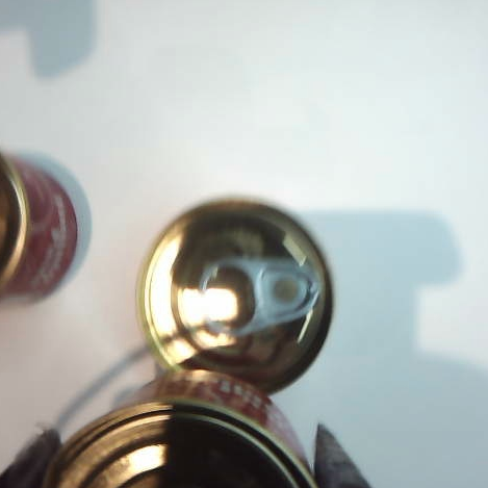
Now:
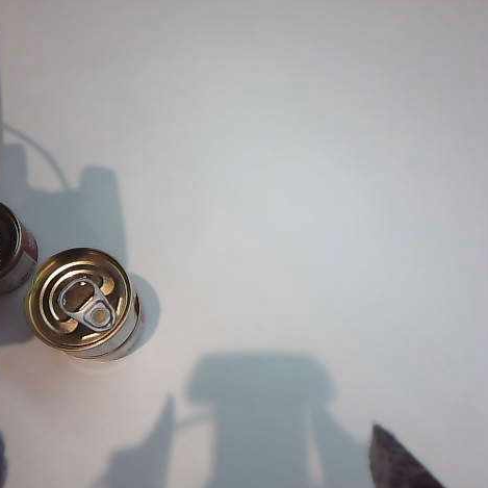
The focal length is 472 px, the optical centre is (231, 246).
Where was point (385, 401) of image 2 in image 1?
out of view
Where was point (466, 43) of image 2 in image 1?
out of view
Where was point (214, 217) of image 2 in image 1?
[484, 122]
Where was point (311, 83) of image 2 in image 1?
out of view
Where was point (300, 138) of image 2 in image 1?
out of view
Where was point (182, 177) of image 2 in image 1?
[424, 23]
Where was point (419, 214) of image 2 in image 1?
out of view
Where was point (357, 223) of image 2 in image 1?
out of view
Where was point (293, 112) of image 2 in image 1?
out of view
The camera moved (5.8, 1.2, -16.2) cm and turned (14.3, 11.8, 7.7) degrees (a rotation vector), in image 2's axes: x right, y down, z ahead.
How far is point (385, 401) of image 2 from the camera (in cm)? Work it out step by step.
Match in image 1: out of view, so can't triangulate
Depth by eye: about 31.1 cm
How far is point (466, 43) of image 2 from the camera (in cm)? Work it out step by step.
Match in image 1: out of view, so can't triangulate
Depth by eye: about 40.5 cm
